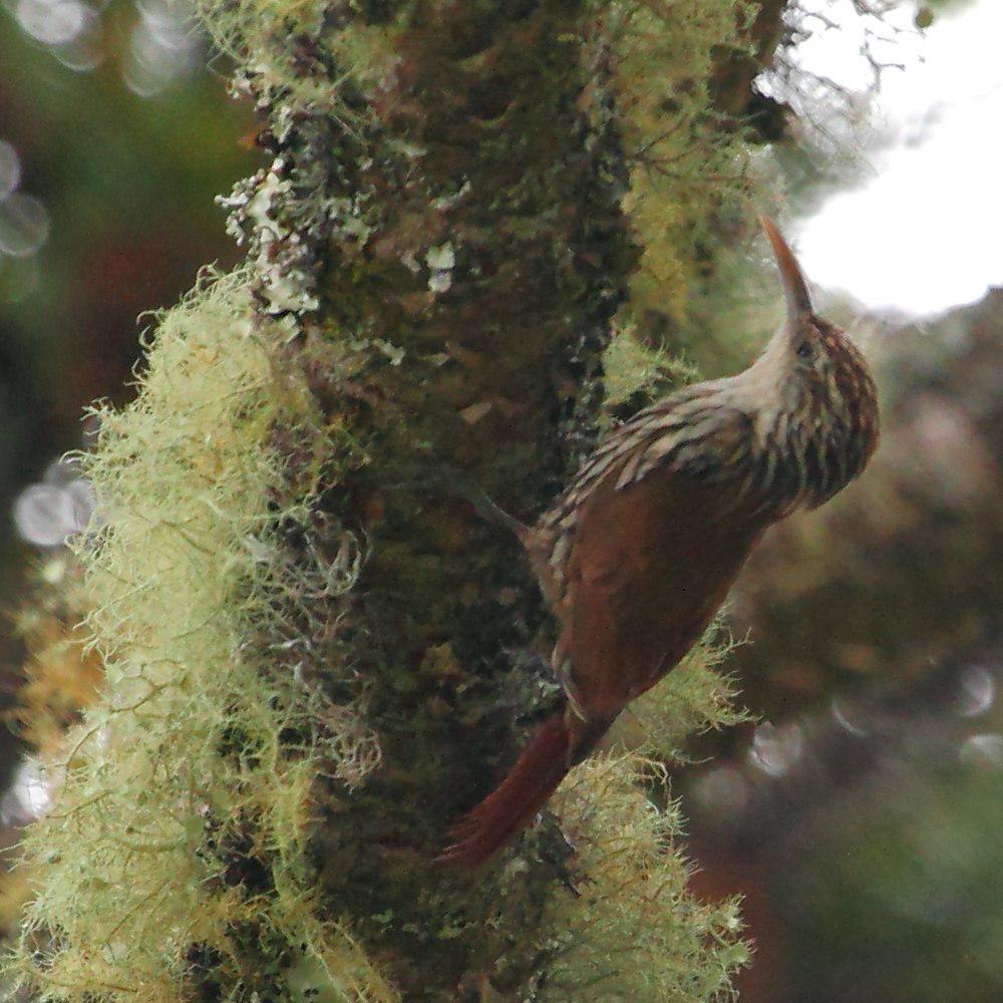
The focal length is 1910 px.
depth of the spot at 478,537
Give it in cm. 44.6cm, roughly.
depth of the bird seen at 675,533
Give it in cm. 47.7cm, roughly.
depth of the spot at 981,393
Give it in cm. 61.6cm, roughly.
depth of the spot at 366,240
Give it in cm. 43.2cm, roughly.
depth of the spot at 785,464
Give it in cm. 48.1cm, roughly.
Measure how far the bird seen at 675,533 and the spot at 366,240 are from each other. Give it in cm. Roughly 11.0cm in a straight line.
